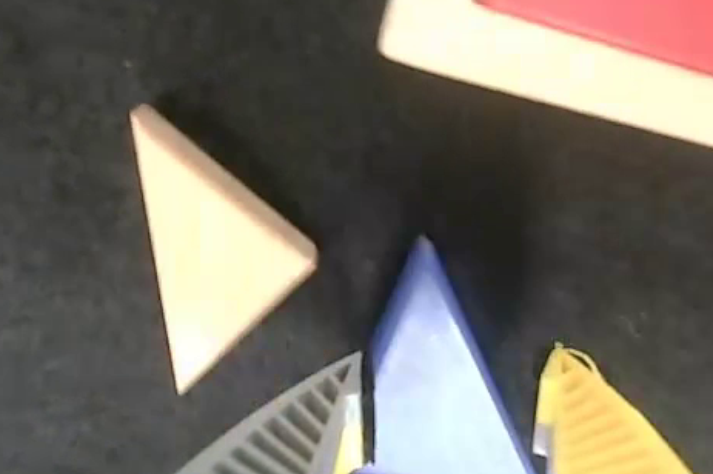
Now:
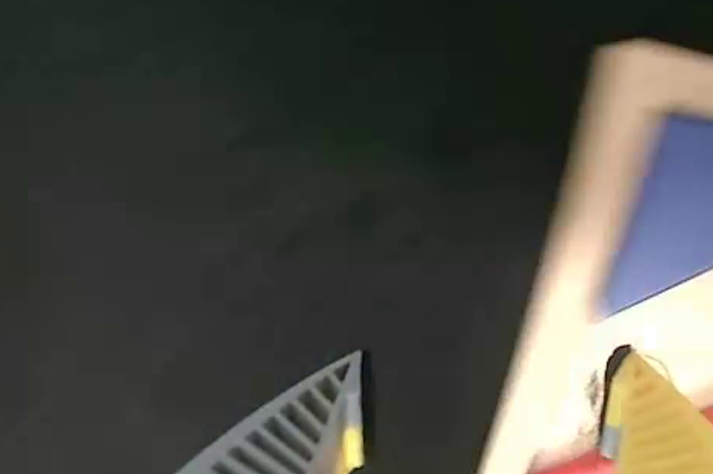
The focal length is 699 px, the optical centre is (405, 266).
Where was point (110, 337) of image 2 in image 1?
out of view
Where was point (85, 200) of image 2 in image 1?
out of view
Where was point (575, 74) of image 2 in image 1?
out of view
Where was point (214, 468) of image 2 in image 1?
on the gripper
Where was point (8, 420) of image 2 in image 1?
out of view
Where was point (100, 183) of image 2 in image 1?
out of view
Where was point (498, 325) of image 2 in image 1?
out of view
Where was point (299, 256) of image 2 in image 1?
out of view
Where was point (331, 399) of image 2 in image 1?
on the gripper
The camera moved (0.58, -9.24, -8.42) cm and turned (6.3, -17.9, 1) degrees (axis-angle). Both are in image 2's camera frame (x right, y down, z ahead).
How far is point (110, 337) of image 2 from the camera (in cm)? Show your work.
Same point in image 1: out of view, so can't triangulate
Depth by eye ≈ 18.5 cm
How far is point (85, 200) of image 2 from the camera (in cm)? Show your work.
Same point in image 1: out of view, so can't triangulate
Depth by eye ≈ 17.0 cm
